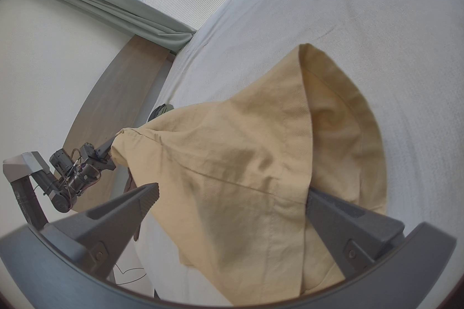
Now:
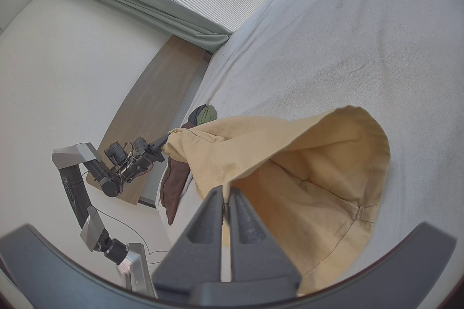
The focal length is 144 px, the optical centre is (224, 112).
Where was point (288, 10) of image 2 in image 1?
[248, 0]
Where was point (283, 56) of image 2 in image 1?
[240, 40]
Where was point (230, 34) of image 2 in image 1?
[194, 32]
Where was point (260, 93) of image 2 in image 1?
[216, 82]
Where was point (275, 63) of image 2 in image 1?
[232, 49]
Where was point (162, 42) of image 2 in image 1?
[123, 42]
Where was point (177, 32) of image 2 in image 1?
[139, 31]
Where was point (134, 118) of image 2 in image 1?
[93, 125]
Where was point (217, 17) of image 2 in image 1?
[181, 16]
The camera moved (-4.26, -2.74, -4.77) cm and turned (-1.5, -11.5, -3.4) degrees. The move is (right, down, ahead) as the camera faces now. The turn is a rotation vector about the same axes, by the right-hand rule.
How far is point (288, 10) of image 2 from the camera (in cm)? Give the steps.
Match in image 1: (248, 0)
Lens distortion: too large to triangulate
Depth by eye ≈ 44.5 cm
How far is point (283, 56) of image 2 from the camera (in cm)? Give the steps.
Match in image 1: (240, 40)
Lens distortion: too large to triangulate
Depth by eye ≈ 34.9 cm
